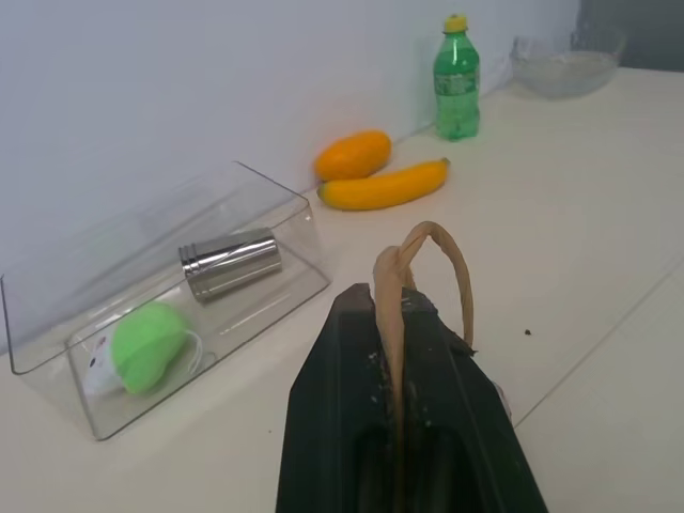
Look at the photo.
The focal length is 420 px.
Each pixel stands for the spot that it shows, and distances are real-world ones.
Compute the norm of the vector from the point at x=247, y=93 to the point at x=245, y=78. Tell me briefly.
=> 1.6cm
Tell me the distance from the viewpoint to the point at x=235, y=127. Tell me briefly.
=> I'd say 49.3cm.
Find the distance between the point at x=644, y=350 and the point at x=140, y=359. Tell me briefly.
=> They're about 38.4cm apart.
